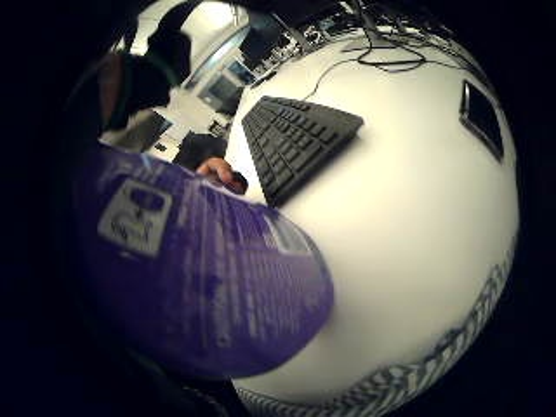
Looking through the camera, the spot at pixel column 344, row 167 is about twelve centimetres away.
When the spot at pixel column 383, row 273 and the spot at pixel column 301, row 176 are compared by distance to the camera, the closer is the spot at pixel column 383, row 273.
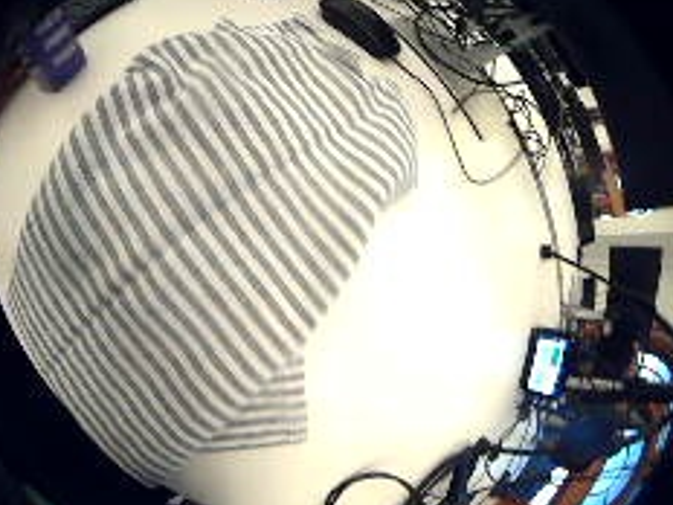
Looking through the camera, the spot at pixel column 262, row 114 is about eleven centimetres away.
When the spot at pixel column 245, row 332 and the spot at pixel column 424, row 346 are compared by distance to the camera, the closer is the spot at pixel column 245, row 332.
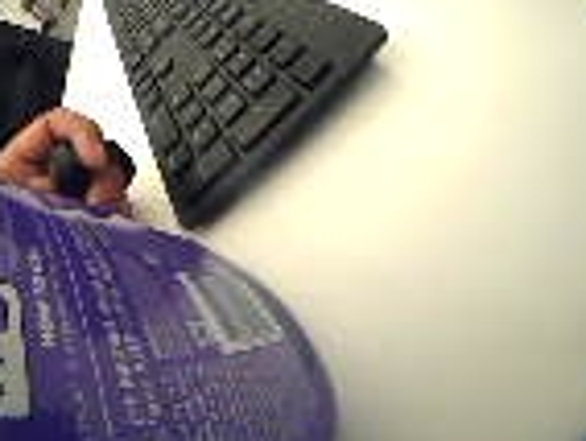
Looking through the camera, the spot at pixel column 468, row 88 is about thirteen centimetres away.
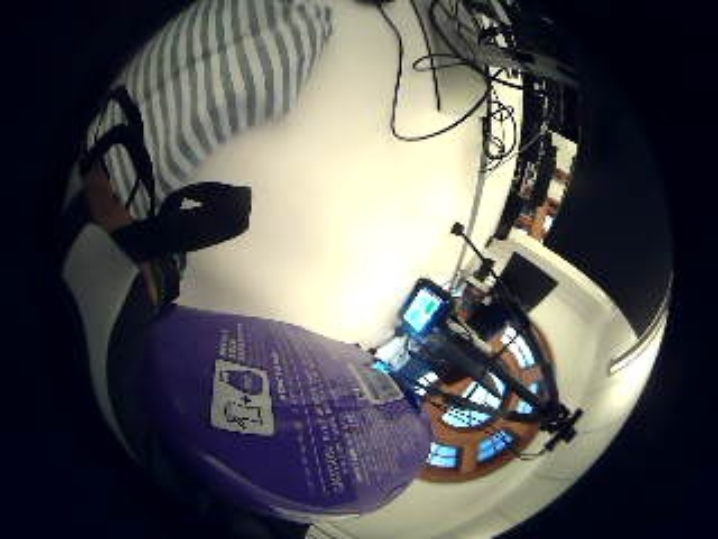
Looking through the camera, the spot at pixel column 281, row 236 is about fifteen centimetres away.
